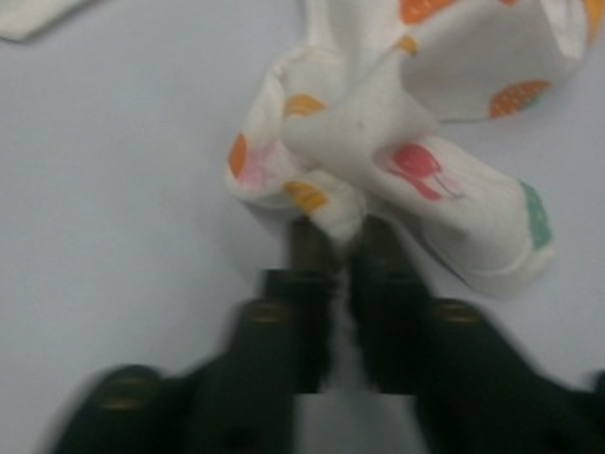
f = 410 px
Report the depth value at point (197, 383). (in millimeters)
66 millimeters
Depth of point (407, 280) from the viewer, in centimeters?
7.4 centimeters
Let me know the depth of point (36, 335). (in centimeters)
10.6 centimeters
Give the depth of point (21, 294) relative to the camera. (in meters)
0.109 meters
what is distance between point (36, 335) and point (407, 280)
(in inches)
3.8 inches
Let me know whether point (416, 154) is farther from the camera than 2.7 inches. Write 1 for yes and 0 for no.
1
